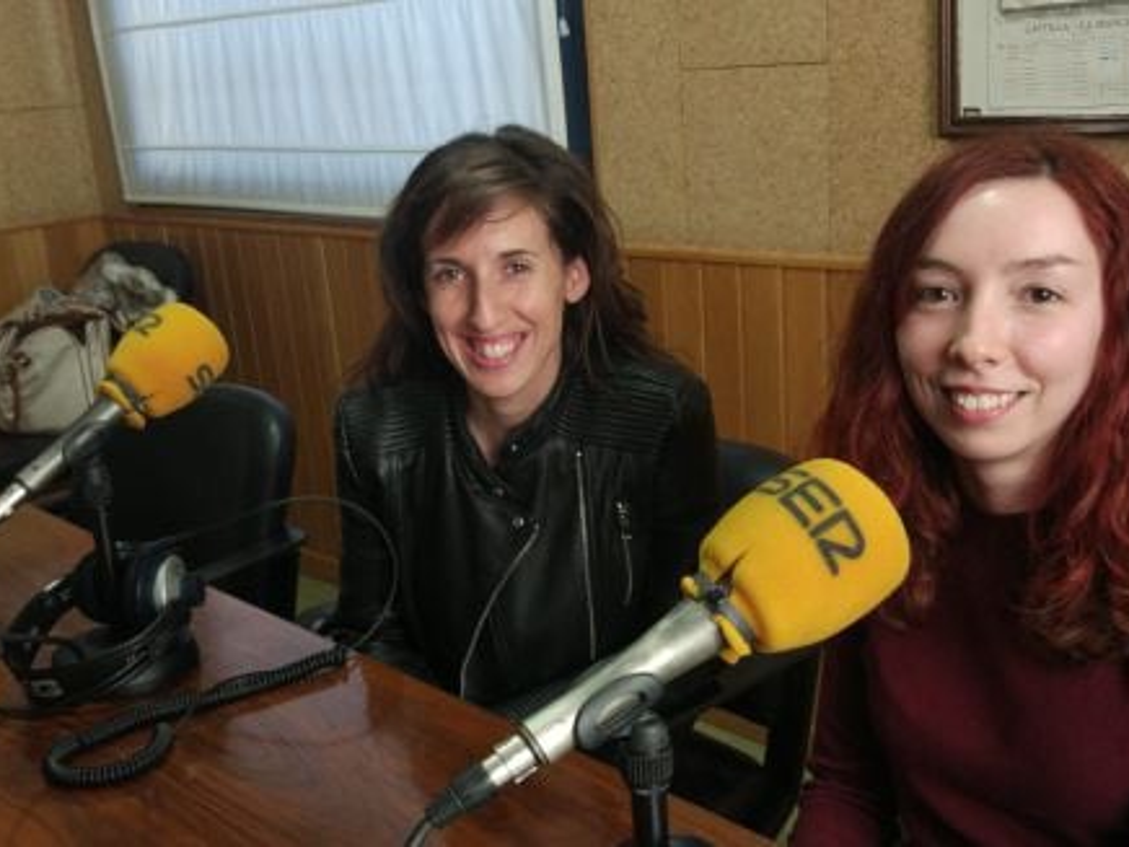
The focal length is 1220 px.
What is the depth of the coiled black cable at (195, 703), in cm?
127.6
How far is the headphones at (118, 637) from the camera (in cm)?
136.4
